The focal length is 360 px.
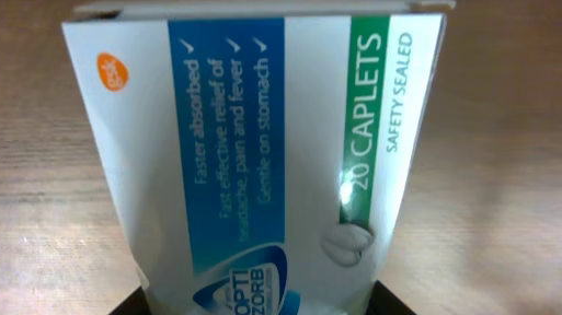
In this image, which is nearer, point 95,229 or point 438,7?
point 438,7

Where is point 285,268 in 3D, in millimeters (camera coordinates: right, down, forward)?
(1, 21, 67)

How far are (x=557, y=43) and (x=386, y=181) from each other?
135mm

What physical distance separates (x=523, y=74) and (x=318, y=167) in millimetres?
138

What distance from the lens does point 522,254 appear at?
0.20 meters

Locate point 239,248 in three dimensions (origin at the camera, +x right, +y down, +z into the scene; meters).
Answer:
(-0.008, 0.017, 0.065)

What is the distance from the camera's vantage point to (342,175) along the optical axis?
0.06m

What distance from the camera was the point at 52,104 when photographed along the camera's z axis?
0.481 ft

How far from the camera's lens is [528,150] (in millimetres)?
169

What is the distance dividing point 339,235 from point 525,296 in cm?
20.4

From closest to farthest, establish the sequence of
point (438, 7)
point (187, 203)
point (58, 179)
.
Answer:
1. point (187, 203)
2. point (438, 7)
3. point (58, 179)

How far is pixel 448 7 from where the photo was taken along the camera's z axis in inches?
5.27

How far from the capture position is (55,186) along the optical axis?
0.535 ft

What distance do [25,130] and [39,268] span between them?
80 mm

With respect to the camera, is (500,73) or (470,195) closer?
(500,73)

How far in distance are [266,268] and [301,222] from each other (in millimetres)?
11

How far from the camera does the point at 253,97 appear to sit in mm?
55

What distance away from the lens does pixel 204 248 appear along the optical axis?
64mm

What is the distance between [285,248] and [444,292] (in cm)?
17.7

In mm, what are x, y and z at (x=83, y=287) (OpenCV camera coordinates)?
(-108, 71, 190)

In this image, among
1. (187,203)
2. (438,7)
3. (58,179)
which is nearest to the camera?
(187,203)

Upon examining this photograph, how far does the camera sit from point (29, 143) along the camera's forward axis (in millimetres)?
153

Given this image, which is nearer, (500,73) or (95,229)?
(500,73)
